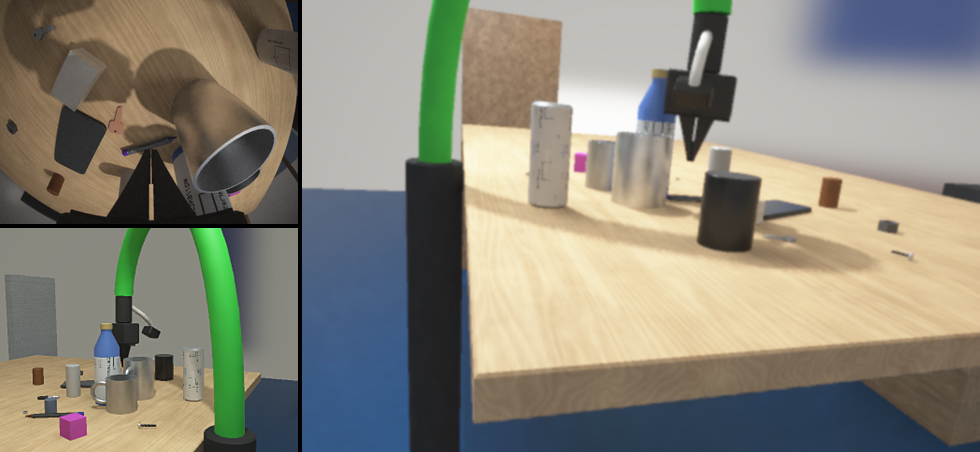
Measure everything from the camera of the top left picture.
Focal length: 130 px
In terms of distance to the camera, which is greater: the phone at (77, 139) or the cylinder at (55, 184)?
The cylinder.

Which is more close to camera, the block at (77, 78) or the key at (117, 123)?
The block.

What is the depth value of the pen at (148, 145)? Roughly is fine. Say it as you would aloud.
Nineteen centimetres.

How much distance lies between the phone at (77, 139) and the pen at (148, 145), point to point? Roughly is fine. Say it as you would aloud.
Eleven centimetres.

Of the two, the mug at (215, 128) and the nut at (12, 126), which one is farther back?
The nut.

depth of point (243, 60)
Roughly is fine. Say it as you would aloud.
Fourteen centimetres.

